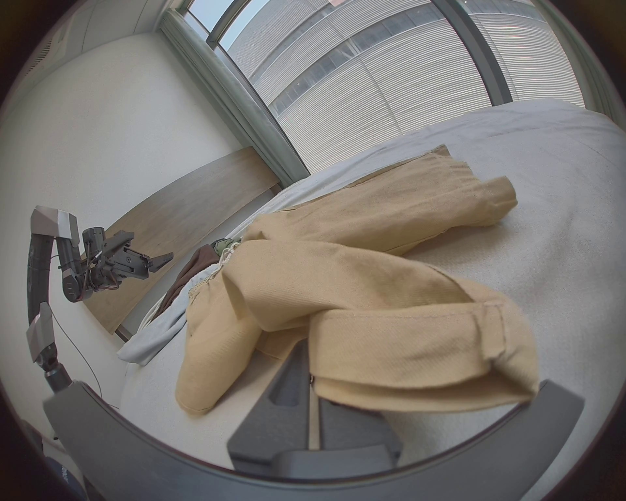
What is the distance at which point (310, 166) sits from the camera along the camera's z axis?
124.8 centimetres

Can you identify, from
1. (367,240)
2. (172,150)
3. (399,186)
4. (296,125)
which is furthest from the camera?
(296,125)

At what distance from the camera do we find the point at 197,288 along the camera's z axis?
32.5 cm

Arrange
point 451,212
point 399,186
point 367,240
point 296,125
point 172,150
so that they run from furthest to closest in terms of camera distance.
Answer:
point 296,125, point 172,150, point 399,186, point 367,240, point 451,212

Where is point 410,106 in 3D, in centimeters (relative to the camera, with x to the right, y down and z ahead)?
(56.3, -82.8, 69.6)

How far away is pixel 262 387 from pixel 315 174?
1198 millimetres

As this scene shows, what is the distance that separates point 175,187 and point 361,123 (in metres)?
1.20

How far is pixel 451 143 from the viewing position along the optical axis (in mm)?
241

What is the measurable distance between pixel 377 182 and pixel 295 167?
1.10 metres

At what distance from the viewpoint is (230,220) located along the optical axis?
3.483 ft

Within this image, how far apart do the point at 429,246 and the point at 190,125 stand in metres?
1.58

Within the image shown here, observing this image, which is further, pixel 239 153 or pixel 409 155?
pixel 239 153

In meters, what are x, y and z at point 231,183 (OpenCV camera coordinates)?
(-0.559, -0.462, 1.046)

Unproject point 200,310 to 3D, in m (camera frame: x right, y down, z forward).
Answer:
(-0.196, 0.104, 0.252)

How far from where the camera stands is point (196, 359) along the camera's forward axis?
0.290ft

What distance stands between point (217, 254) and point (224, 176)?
82.6cm

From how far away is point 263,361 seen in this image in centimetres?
11.6

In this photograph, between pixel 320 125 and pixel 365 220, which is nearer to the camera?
pixel 365 220

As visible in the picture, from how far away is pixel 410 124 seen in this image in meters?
0.76

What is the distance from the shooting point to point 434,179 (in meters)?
0.14

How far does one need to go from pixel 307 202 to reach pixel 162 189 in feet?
3.05

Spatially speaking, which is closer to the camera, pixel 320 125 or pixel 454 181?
pixel 454 181

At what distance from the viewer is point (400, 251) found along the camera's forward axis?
0.11 metres
